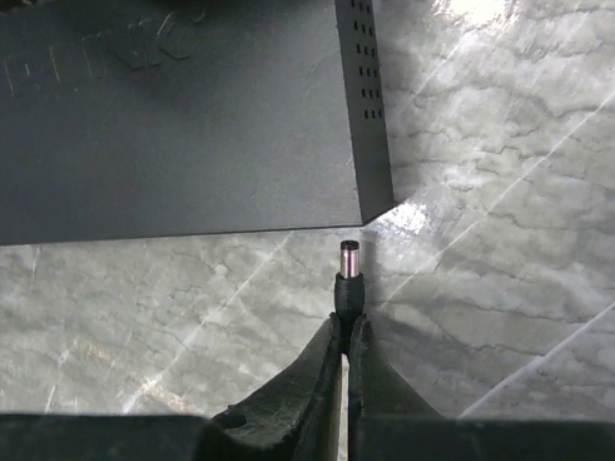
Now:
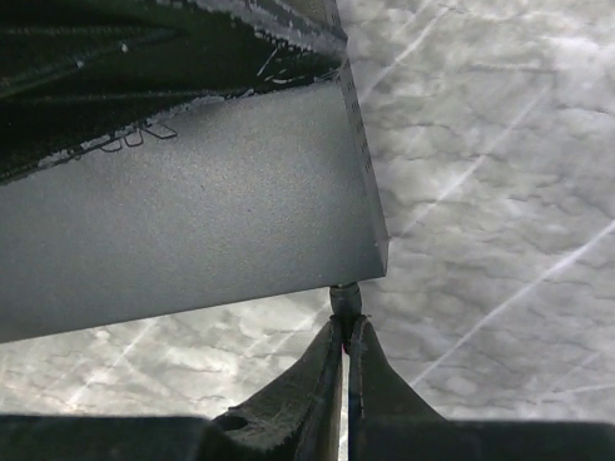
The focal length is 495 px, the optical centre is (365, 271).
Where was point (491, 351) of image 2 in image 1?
out of view
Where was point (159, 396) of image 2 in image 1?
[268, 343]
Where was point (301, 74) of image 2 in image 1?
moved
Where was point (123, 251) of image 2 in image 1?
[242, 148]
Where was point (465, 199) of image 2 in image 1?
out of view
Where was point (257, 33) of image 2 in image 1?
out of view
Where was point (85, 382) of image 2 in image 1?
[201, 321]
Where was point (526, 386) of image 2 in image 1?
out of view
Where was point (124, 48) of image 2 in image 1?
out of view
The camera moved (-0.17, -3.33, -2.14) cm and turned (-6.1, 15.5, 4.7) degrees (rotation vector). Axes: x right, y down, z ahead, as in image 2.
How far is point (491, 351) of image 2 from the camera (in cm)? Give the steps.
In image 1: out of view, so can't triangulate
Estimated depth ≈ 15.9 cm
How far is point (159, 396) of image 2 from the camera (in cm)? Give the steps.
In image 1: (268, 343)
Lens distortion: small
Without the rotation = (268, 343) rotated by (6.1, -15.5, -4.7) degrees = (124, 308)
Disparity in y = 308 - 396 = -88 px
Pixels from centre = 308 - 271 = 37 px
Depth = (focal length · move down - pixels from centre · move ahead) / disparity = (495 · (-3.33) - 37 · (-2.14)) / (-88) = (-1648.35 - (-79.18)) / (-88) = -1569.17 / (-88) = 17.8 cm
